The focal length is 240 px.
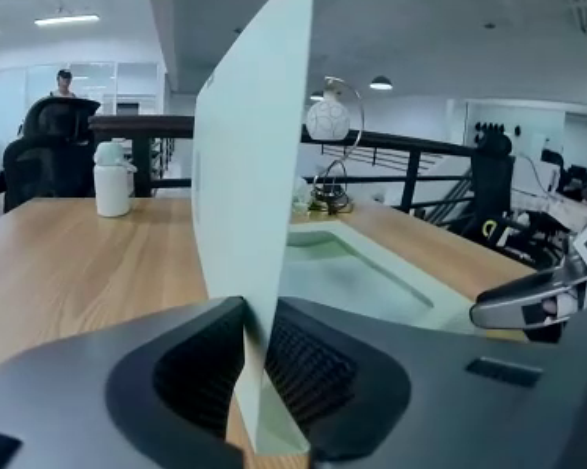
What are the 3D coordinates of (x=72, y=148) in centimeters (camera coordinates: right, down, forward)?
(-81.8, -28.3, 61.1)

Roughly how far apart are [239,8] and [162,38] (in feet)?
6.105

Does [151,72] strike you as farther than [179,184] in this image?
Yes

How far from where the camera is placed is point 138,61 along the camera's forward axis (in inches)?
124.33

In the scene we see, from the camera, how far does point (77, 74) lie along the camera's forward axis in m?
2.693

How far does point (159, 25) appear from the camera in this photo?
1.648 meters

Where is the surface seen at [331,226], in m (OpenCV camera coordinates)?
(0.076, -0.014, 0.473)

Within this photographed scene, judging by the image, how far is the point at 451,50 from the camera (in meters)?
3.659

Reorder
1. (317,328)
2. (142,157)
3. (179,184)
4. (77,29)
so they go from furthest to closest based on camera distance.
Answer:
1. (77,29)
2. (179,184)
3. (142,157)
4. (317,328)

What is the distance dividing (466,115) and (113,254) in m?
6.723

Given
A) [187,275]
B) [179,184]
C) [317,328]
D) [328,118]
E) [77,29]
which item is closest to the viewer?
[317,328]

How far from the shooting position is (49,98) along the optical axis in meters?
0.441

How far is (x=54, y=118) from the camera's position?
19.28 inches

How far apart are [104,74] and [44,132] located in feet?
15.119

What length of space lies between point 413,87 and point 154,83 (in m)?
6.599

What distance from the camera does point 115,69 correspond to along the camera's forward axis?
3.004 m

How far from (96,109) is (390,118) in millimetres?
6513

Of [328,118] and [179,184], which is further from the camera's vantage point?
[179,184]

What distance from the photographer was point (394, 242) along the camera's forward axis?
570mm

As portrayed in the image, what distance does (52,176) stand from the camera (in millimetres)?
582

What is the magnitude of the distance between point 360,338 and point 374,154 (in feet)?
21.638

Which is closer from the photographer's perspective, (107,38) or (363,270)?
(363,270)

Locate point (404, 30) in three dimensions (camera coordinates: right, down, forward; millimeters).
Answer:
(2298, -3704, 3312)
